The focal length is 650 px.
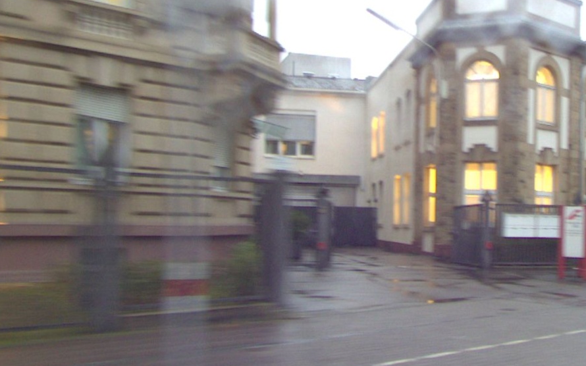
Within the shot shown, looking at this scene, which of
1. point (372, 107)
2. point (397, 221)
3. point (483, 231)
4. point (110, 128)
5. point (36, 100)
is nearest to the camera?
point (36, 100)

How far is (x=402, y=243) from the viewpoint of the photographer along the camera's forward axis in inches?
1150

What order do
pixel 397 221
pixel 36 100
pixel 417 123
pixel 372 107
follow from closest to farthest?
pixel 36 100 → pixel 417 123 → pixel 397 221 → pixel 372 107

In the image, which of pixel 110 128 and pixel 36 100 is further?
pixel 110 128

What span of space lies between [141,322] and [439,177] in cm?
1655

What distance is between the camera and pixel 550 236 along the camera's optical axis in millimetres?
18753

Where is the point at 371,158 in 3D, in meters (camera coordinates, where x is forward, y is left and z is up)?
(37.62, -4.61, 1.35)

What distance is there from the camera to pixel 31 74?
13656 mm

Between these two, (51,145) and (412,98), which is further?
(412,98)

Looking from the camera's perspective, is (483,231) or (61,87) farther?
(483,231)

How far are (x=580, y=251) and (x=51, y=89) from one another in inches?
479

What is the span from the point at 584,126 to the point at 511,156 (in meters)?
4.33

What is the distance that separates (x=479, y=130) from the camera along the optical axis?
885 inches

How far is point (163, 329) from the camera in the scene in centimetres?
858

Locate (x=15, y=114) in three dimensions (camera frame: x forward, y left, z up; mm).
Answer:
(13482, 5201, 1226)

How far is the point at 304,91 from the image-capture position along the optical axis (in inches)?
1522

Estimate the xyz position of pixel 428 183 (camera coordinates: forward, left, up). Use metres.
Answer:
(25.58, -5.45, -0.02)

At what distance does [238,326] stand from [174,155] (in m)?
6.90

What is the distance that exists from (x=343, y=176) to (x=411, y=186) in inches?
426

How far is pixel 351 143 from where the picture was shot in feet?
128

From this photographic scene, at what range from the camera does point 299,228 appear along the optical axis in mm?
21417

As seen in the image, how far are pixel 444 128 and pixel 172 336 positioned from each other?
54.7ft

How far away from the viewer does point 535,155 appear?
73.2 ft
